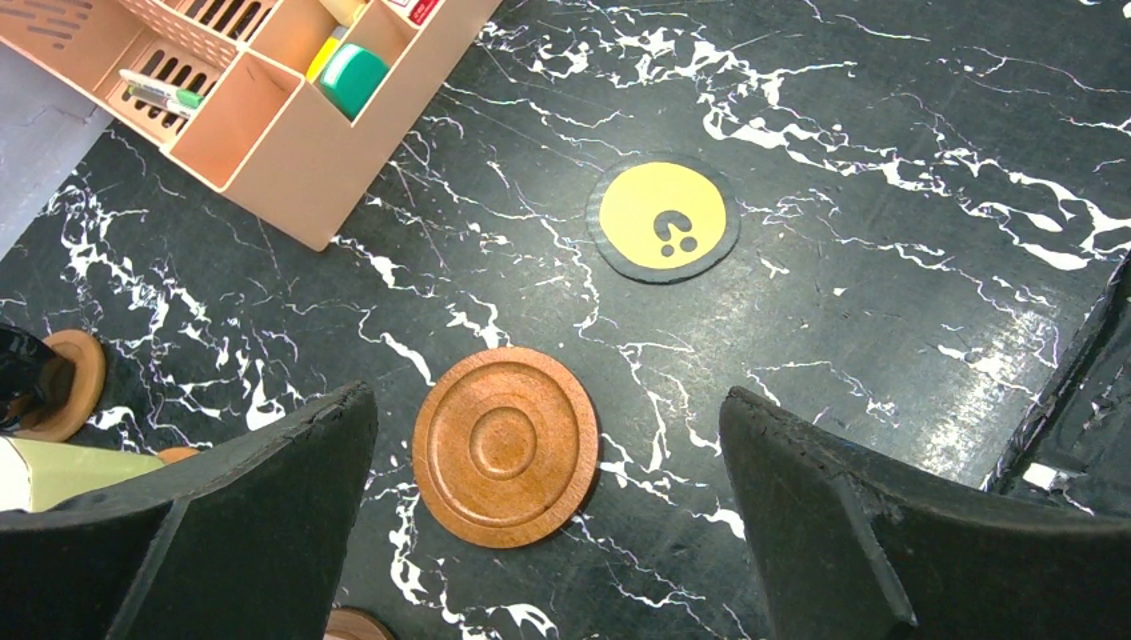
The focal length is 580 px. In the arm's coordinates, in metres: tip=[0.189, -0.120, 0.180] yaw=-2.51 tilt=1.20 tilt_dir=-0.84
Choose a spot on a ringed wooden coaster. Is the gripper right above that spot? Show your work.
Ringed wooden coaster: at (504, 439)
Spot straight below the gripper: (634, 452)
Error right in the picture: about -0.072 m
Error up in the picture: about 0.009 m
Picture right, in the arm's axes = (cos(yaw), sin(yaw)) = (cos(-2.51), sin(-2.51)) = (-0.807, -0.590)
Picture up, in the arm's axes = (-sin(yaw), cos(yaw)) = (0.590, -0.807)
Move = error right * picture right + error up * picture up = -0.072 * (-0.807, -0.590) + 0.009 * (0.590, -0.807) = (0.063, 0.035) m
New position = tip + move = (0.189, -0.120) + (0.063, 0.035) = (0.252, -0.085) m
Length of the move = sqrt(0.063^2 + 0.035^2) = 0.072 m
Lined up (within 0.02 m)? 0.072 >= 0.02, so no
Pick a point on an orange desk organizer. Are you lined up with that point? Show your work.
Orange desk organizer: at (268, 146)
Spot straight below the gripper: (634, 452)
Error right in the picture: about -0.195 m
Error up in the picture: about 0.174 m
Picture right, in the arm's axes = (cos(yaw), sin(yaw)) = (cos(-2.51), sin(-2.51)) = (-0.807, -0.590)
Picture up, in the arm's axes = (-sin(yaw), cos(yaw)) = (0.590, -0.807)
Move = error right * picture right + error up * picture up = -0.195 * (-0.807, -0.590) + 0.174 * (0.590, -0.807) = (0.260, -0.025) m
New position = tip + move = (0.189, -0.120) + (0.260, -0.025) = (0.449, -0.145) m
Length of the move = sqrt(0.260^2 + (-0.025)^2) = 0.261 m
Lined up (within 0.02 m)? 0.261 >= 0.02, so no
